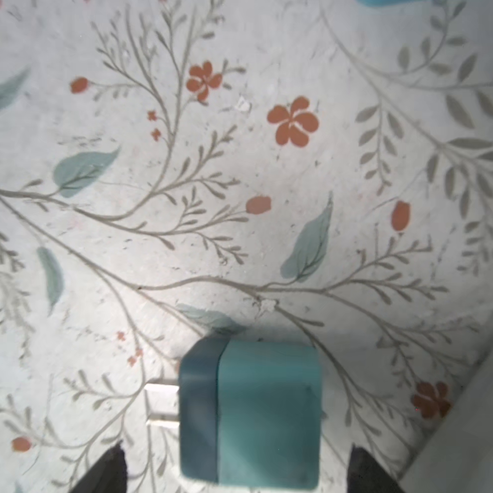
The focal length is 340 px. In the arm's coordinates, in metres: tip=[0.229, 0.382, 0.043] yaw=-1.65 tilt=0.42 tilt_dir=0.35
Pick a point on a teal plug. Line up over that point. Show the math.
Teal plug: at (249, 387)
Spot straight below the gripper: (240, 441)
Gap right in the image ~ 0.003 m
Gap up in the image ~ 0.017 m
Image right, in the arm's axes = (cos(yaw), sin(yaw)) = (cos(-1.65), sin(-1.65)) = (-0.079, -0.997)
Image up, in the arm's axes = (-sin(yaw), cos(yaw)) = (0.997, -0.079)
Move = gap right * image right + gap up * image up = 0.003 * (-0.079, -0.997) + 0.017 * (0.997, -0.079) = (0.017, -0.004) m
Goal = tip + move = (0.229, 0.382) + (0.017, -0.004) = (0.246, 0.378) m
Length of the move = sqrt(0.017**2 + (-0.004)**2) = 0.017 m
Lined up already (within 0.02 m)? 0.017 < 0.02, so yes
